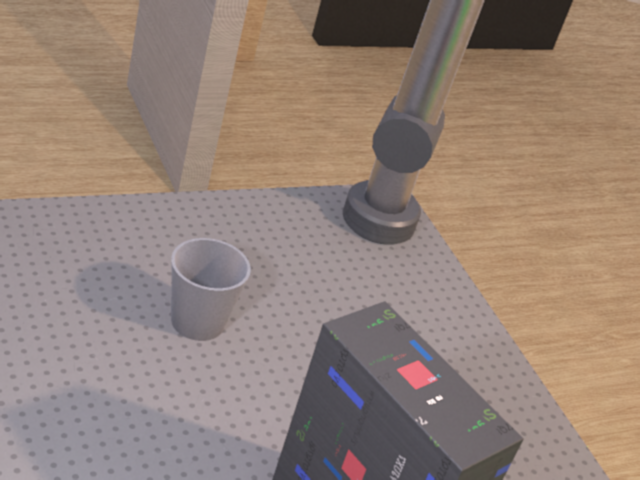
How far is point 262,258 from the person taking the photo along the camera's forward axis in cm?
127.8

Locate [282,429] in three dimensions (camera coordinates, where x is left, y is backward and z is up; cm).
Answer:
(3.6, -108.0, -18.4)

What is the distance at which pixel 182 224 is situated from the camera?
50.88 inches

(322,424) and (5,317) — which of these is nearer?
(322,424)

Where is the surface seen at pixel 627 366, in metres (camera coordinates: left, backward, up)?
(-0.712, -2.576, -0.293)

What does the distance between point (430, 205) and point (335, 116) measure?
1.405 ft

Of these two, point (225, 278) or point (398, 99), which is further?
point (398, 99)

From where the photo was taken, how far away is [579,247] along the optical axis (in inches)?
114.80

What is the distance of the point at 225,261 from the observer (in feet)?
3.802

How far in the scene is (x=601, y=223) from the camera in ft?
9.953

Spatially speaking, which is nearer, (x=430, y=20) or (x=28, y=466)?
(x=28, y=466)

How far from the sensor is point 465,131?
3.250 metres

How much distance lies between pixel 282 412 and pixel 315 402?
18.4 cm

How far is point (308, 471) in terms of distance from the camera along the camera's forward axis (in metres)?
0.953

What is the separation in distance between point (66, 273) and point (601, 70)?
9.699 feet

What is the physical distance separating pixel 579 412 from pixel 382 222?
1.250 meters

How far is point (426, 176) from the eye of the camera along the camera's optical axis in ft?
9.872
